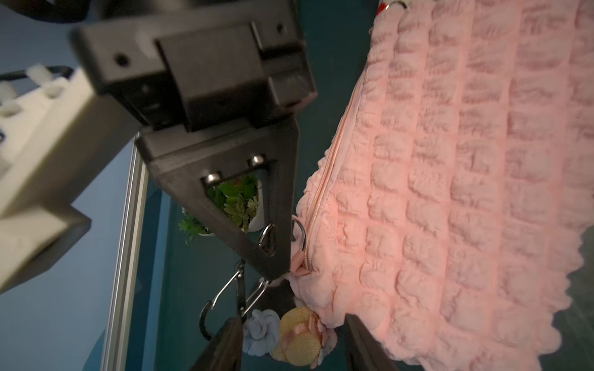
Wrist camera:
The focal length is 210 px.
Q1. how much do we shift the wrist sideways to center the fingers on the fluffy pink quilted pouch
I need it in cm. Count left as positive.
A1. -10.9

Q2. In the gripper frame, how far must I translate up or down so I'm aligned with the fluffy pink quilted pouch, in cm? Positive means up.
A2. +1.8

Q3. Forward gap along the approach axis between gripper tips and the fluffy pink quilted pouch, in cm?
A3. 6.8

